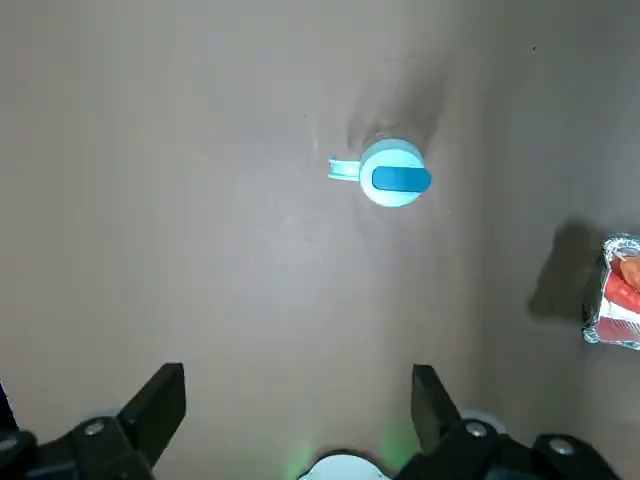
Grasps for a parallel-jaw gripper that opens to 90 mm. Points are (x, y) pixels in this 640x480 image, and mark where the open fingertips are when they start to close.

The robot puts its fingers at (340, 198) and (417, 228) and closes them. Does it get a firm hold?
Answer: No

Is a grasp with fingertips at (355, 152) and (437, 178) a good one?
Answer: Yes

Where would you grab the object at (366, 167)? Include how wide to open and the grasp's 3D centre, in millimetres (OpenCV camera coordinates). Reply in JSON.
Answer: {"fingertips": [[352, 186], [432, 154]], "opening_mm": 82, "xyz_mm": [68, -73, 381]}

